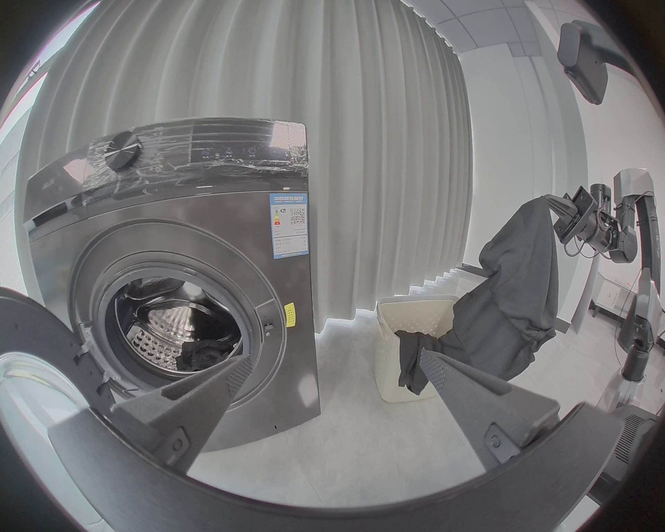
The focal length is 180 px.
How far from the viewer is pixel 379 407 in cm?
55.9

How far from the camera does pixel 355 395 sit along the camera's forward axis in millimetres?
616

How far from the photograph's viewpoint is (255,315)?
0.321m

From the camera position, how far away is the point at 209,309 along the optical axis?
1.718ft

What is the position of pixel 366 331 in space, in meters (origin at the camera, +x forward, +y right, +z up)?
(0.999, 0.198, -0.383)

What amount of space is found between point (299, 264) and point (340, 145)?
73.7cm

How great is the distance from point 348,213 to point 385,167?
34.3 cm

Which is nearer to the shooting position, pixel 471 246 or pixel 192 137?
pixel 192 137

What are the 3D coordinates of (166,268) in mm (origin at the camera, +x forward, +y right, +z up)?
(217, -258, -3)

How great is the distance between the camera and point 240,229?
0.259 metres

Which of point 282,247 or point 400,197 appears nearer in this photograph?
point 282,247

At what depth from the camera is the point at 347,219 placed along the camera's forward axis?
2.928ft

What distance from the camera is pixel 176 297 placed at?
0.460m

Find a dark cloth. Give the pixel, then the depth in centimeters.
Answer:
(197, 355), 39.1 centimeters

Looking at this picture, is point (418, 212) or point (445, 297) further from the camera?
point (418, 212)

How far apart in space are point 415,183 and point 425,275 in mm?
792

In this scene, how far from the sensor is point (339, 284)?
101.6 cm

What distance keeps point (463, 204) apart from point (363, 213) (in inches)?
57.18
